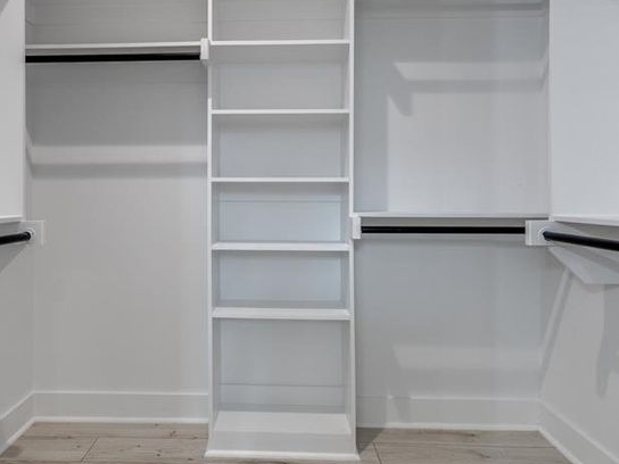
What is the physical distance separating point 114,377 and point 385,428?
1181 millimetres

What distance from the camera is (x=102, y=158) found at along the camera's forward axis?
221cm

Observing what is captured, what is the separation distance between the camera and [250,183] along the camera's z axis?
214 cm

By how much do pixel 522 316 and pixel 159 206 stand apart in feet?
5.30

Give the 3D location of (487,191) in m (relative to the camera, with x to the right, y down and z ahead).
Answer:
(0.74, -0.18, 2.31)

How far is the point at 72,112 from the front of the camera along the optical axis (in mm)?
2178

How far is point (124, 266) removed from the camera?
2.26 m

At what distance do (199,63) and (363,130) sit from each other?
75 cm

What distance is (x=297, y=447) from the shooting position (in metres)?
2.07

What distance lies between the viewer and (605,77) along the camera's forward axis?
1.79 m

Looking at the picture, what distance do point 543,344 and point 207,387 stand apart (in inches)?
55.8

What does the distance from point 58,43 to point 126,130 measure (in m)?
0.48

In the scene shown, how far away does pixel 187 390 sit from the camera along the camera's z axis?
7.59 ft

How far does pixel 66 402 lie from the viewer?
7.42 ft

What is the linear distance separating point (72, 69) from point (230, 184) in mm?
849

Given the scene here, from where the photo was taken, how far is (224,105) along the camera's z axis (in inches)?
86.3

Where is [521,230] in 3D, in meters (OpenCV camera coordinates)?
(0.80, -0.01, 2.12)

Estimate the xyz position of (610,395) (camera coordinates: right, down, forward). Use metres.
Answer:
(0.99, 0.54, 1.92)
